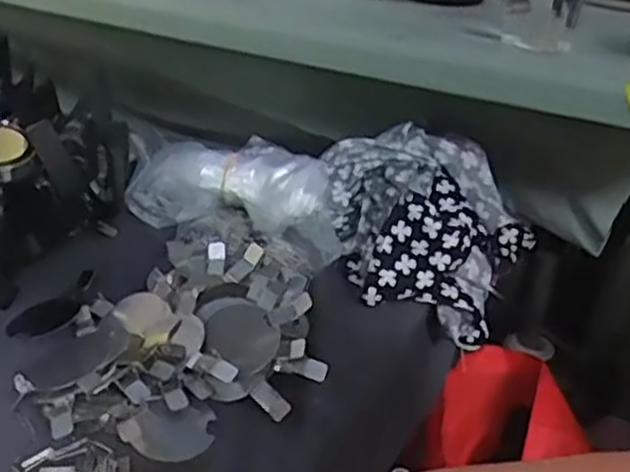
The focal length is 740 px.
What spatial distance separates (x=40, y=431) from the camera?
463 millimetres

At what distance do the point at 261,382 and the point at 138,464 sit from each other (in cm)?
9.4

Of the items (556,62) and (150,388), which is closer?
(150,388)

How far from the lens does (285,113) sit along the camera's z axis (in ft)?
2.638

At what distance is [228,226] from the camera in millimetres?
674

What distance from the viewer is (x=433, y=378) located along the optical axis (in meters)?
0.682

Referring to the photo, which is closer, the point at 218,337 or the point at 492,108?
the point at 218,337

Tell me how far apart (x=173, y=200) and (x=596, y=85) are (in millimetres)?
384

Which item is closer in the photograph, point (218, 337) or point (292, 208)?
point (218, 337)

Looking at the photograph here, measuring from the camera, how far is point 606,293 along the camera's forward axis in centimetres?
119.4

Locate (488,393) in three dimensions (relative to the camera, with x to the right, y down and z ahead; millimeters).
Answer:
(214, 195, 917)

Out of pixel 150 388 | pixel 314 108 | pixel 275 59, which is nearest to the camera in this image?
pixel 150 388

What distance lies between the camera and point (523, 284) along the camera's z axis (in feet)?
3.302

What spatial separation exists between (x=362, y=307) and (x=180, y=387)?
177mm

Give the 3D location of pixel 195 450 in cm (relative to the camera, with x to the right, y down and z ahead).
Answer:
(-7.5, 13.5, 46.8)

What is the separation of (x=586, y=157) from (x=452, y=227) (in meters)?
0.155

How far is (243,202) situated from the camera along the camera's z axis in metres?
0.686

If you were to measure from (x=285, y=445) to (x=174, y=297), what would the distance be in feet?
0.495

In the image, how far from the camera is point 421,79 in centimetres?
60.5

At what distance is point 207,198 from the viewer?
2.270 ft

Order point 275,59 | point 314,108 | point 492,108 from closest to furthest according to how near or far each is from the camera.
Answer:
point 492,108
point 275,59
point 314,108

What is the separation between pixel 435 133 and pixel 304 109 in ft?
0.472

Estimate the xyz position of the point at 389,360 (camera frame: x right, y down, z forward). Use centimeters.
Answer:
(6.4, 10.8, 64.1)
